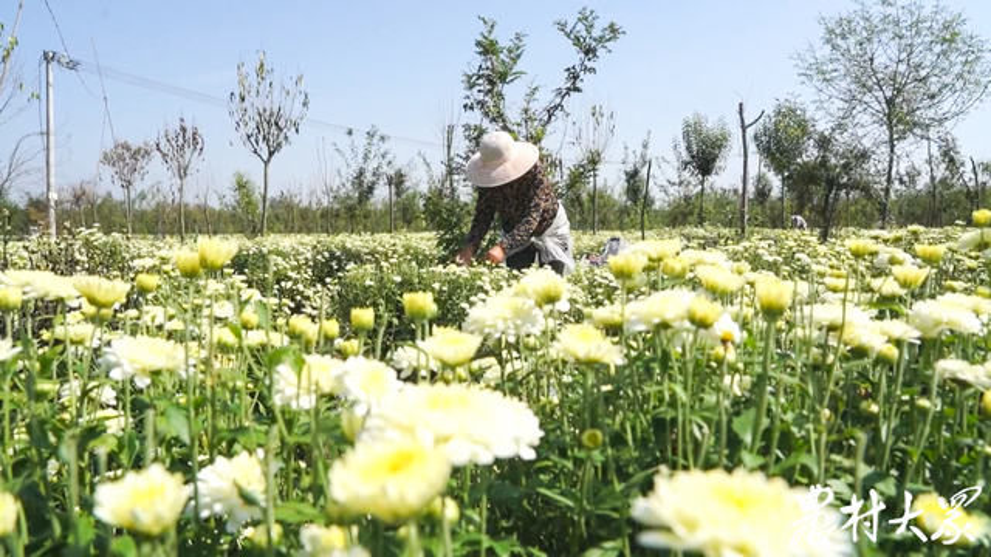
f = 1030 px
Question: Please tell me the depth of point [426, 466] as seen from the camera.
Answer: about 1.81 m

Question: Please tell me the depth of the woman at [516, 208] as seen from the camera.
Answer: about 4.99 m

Question: Please tell me the depth of the floral patterned shirt at [516, 209] as seen from the camera.
Answer: about 4.99 m

